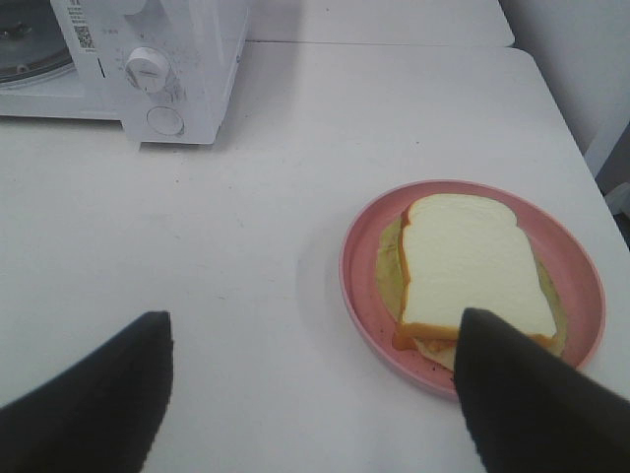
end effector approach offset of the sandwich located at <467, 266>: 0.23 m.
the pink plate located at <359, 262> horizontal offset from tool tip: Right by 0.05 m.
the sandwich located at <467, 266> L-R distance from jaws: Right by 0.12 m.
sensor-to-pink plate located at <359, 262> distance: 0.43 m.
